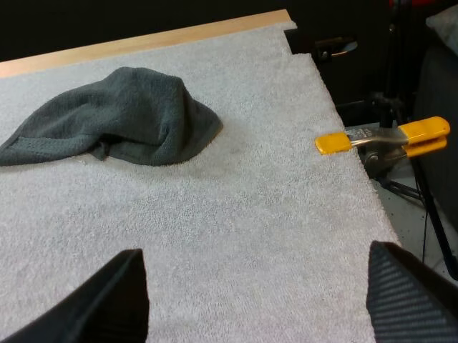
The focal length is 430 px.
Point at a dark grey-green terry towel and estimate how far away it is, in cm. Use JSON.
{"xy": [139, 117], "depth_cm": 46.0}
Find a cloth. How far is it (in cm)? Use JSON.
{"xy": [255, 231], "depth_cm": 38.8}
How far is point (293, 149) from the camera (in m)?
0.455
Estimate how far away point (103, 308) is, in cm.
8.5
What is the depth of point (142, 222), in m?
0.408
